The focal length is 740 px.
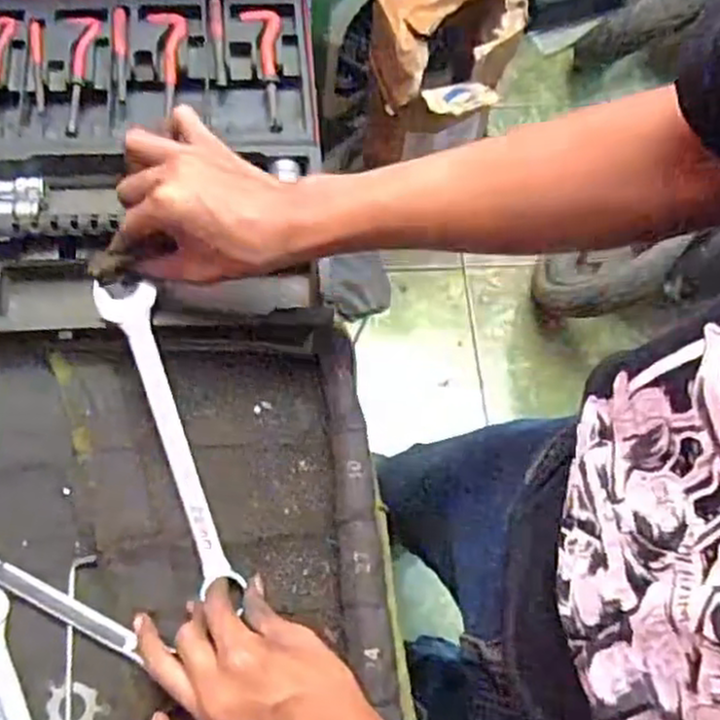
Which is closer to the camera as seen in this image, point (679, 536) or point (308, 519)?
point (679, 536)

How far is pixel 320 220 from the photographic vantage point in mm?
449

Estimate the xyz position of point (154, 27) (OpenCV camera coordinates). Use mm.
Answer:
(-181, -292, 635)

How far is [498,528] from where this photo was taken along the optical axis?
55.2 cm

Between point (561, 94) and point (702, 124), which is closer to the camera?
point (702, 124)

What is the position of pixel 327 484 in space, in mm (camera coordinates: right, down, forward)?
(-24, 87, 519)

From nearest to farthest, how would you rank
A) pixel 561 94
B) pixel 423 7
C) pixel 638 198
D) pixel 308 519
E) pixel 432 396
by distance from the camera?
pixel 638 198
pixel 308 519
pixel 423 7
pixel 432 396
pixel 561 94

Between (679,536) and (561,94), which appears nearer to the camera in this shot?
(679,536)

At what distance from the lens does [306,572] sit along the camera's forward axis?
1.631 feet

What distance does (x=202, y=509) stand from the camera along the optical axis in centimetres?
49.7

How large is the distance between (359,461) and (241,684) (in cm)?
16.7

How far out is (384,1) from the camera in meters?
1.067

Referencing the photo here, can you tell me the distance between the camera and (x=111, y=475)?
50.4 centimetres

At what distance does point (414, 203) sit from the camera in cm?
43.3

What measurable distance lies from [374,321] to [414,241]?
92.7 centimetres

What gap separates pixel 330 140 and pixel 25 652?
46.71 inches

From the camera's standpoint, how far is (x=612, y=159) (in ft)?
1.259

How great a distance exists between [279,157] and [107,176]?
14.1 cm

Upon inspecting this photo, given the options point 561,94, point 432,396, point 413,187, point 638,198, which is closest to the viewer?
point 638,198

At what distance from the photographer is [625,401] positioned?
0.313 m

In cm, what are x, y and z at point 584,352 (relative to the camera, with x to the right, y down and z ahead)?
(41.4, -1.4, 140.9)

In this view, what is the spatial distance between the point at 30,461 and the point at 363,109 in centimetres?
112.6

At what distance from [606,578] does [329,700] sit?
0.182 meters
